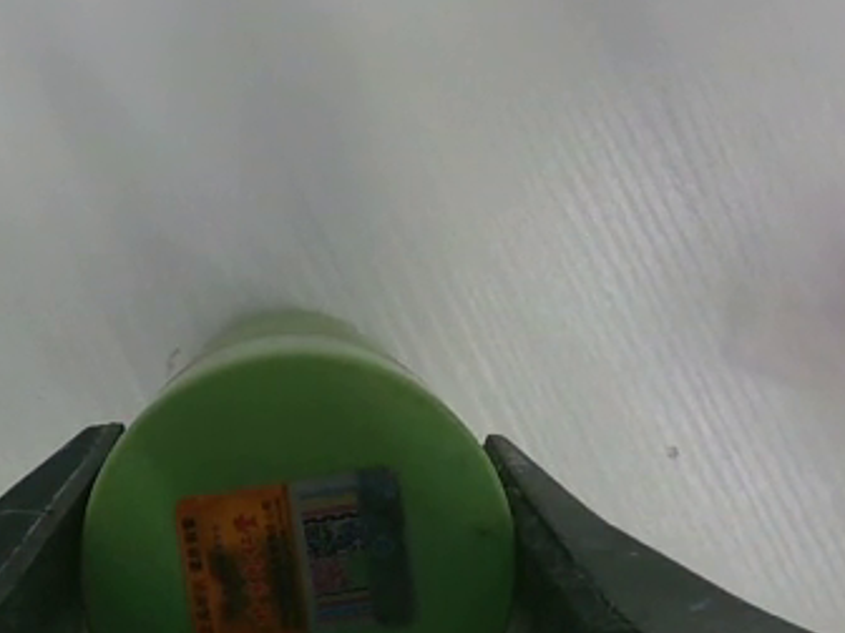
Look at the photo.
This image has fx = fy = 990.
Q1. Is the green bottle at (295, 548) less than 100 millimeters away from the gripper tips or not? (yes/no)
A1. yes

